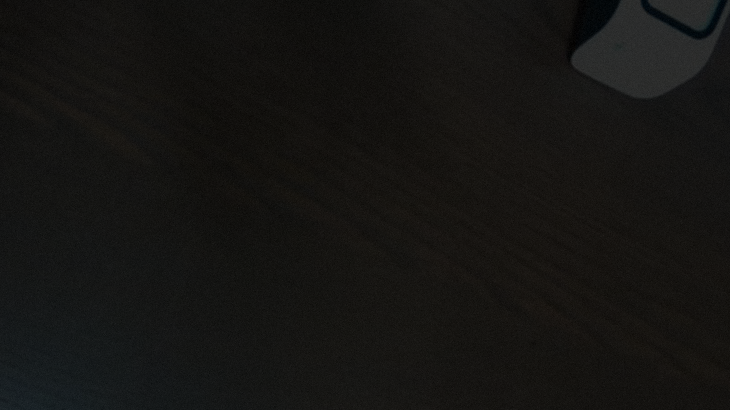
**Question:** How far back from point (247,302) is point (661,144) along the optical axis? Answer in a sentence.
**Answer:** Subtracting the depth of point (247,302) from that of point (661,144) gives 5.6 inches.

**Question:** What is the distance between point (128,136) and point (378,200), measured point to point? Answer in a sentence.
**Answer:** Point (378,200) lies at a distance from point (128,136) of about 6.5 inches.

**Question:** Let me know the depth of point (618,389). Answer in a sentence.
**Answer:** In camera coordinates, point (618,389) has a depth of 17.8 inches.

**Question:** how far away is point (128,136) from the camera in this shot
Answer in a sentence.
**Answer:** The camera is separated from point (128,136) by 13.9 inches.

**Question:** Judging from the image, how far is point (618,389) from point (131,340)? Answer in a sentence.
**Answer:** distance from point (618,389) to point (131,340) is roughly 14.1 inches

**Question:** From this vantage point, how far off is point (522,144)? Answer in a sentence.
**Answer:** Point (522,144) has a depth from the camera of 17.9 inches.

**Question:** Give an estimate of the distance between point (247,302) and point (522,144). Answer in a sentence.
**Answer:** The distance from point (247,302) to point (522,144) is 9.3 inches.

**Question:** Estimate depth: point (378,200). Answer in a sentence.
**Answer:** Relative to the camera, point (378,200) sits at a depth of 16.0 inches.

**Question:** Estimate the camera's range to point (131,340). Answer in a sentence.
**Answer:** The scene depth at point (131,340) is 13.2 inches.

